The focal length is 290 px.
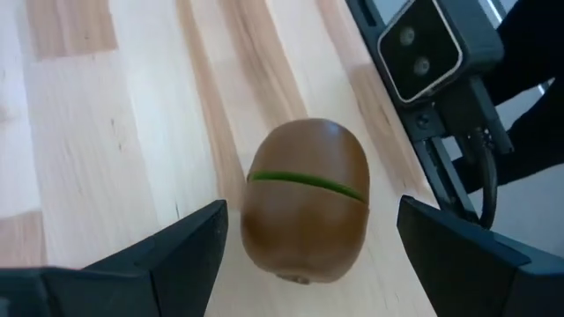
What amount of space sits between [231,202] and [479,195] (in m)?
0.139

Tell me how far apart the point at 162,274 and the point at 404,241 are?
0.262ft

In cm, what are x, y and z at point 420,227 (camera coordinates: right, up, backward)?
(4.3, -2.1, -9.0)

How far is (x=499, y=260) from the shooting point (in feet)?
0.200

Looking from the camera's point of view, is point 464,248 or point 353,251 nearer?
point 464,248

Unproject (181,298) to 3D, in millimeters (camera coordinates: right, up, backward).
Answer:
(-26, -34, -71)

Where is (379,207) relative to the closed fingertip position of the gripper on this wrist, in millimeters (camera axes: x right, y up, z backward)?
(40, -5, -41)

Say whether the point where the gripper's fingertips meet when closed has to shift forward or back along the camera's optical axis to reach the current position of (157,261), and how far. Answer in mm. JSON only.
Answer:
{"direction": "back", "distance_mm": 48}

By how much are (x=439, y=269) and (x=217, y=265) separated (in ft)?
0.222

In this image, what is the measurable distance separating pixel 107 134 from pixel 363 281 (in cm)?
14.2

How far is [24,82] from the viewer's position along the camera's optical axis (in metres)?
0.136

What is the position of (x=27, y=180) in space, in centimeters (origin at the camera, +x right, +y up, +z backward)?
(-11.2, -0.9, -12.4)

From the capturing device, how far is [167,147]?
0.139 m

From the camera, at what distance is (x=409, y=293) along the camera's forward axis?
14.0 centimetres

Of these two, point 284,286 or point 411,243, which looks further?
point 284,286

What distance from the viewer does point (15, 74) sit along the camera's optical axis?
13.6 centimetres

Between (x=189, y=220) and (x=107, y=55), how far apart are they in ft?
0.377

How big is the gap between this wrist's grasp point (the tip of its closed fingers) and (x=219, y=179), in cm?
5.2

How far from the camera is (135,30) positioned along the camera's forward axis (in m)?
0.155

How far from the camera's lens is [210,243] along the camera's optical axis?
0.088 metres

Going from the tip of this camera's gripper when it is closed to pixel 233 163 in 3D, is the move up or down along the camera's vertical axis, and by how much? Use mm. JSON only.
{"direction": "up", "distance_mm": 18}

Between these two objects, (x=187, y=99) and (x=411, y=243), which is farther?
(x=187, y=99)

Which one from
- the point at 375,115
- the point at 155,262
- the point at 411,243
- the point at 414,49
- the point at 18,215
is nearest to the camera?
the point at 155,262

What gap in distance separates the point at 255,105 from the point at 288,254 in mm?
86

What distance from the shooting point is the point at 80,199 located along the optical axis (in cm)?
12.5

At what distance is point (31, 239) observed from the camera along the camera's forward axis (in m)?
0.118

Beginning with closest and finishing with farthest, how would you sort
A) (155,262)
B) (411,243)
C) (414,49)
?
(155,262) → (411,243) → (414,49)
